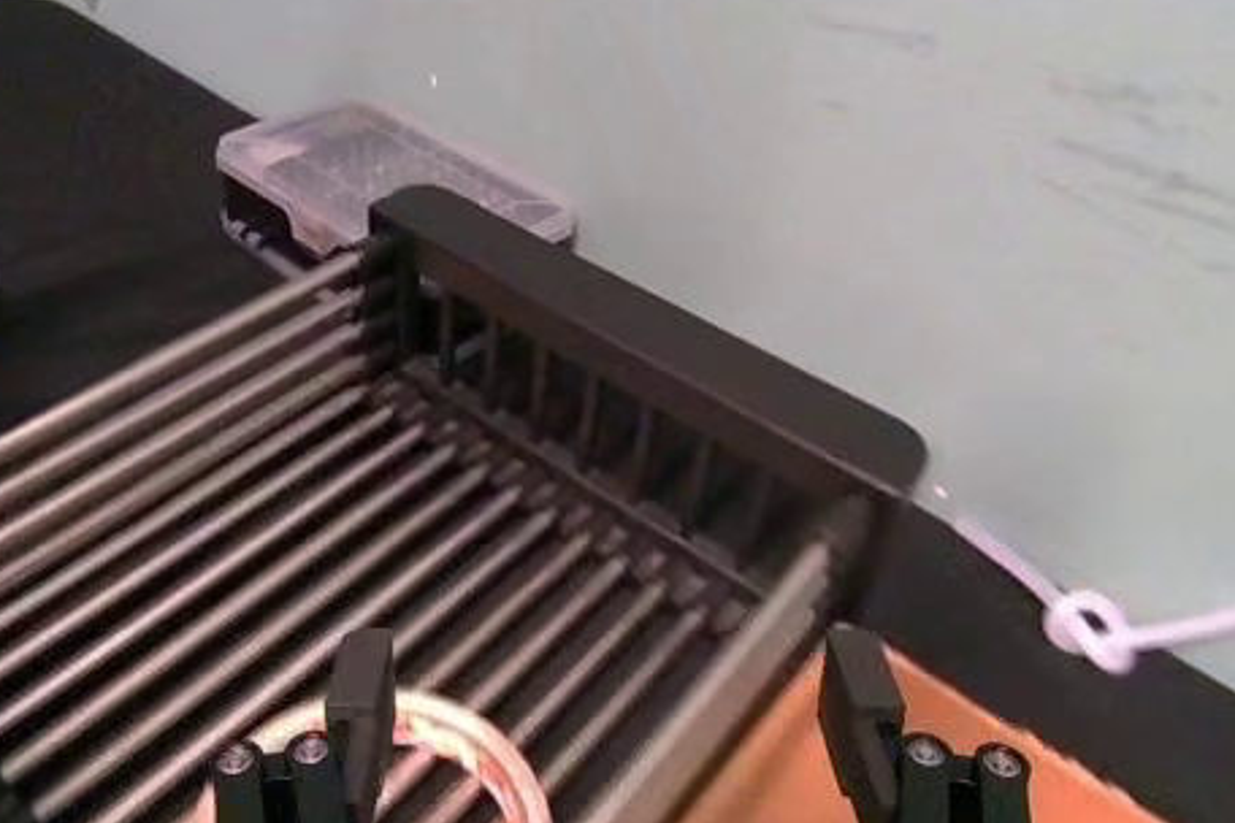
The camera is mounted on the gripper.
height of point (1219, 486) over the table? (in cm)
Its height is 7.1 centimeters.
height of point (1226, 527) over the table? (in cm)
Its height is 5.8 centimeters.
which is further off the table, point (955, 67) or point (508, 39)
It's point (955, 67).
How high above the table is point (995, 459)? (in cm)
Its height is 3.8 centimeters.
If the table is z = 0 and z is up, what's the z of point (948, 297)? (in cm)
Its height is 9.0 centimeters.
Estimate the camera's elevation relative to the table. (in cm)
It's 29.0 centimeters up.
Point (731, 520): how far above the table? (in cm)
Its height is 3.5 centimeters.
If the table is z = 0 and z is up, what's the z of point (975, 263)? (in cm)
Its height is 10.6 centimeters.
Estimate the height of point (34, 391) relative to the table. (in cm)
It's 0.0 centimeters up.
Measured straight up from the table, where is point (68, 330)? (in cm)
Its height is 0.0 centimeters.
